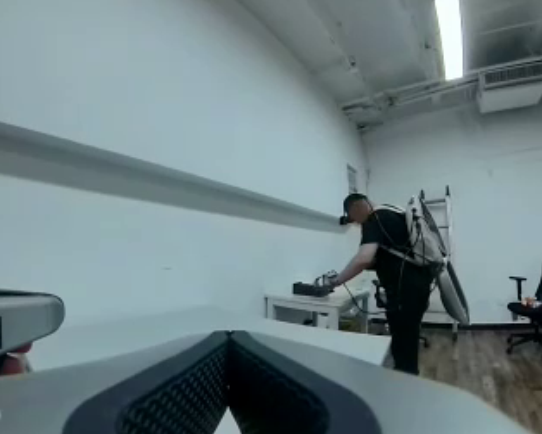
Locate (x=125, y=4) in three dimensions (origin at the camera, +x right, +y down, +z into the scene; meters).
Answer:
(-0.708, -1.080, 0.958)

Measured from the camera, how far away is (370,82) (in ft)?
9.797

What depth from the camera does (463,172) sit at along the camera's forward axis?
304.2 cm

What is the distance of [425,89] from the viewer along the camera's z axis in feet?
9.395

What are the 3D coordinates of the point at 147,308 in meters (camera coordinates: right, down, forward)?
(-0.569, 0.437, 1.106)

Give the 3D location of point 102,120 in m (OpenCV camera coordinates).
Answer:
(-0.678, -0.395, 0.888)

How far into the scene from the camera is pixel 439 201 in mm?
3133

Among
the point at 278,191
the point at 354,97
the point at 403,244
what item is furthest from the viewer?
the point at 354,97

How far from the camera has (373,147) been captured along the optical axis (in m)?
3.741

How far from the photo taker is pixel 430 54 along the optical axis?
2467 mm

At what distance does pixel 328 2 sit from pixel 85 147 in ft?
7.651

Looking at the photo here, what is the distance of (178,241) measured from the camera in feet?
4.247

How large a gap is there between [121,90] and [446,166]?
371.7 cm

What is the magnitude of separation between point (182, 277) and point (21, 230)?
0.778 m

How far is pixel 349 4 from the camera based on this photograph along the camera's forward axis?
1938mm

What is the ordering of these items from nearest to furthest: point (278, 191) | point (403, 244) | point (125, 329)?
1. point (125, 329)
2. point (403, 244)
3. point (278, 191)

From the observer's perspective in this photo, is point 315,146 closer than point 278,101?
No

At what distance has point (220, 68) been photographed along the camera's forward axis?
148.7cm

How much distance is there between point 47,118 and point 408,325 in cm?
213.6

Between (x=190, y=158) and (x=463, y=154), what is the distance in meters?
3.494

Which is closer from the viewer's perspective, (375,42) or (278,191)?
(278,191)

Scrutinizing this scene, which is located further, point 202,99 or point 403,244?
point 403,244

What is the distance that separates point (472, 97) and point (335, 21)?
2280 millimetres
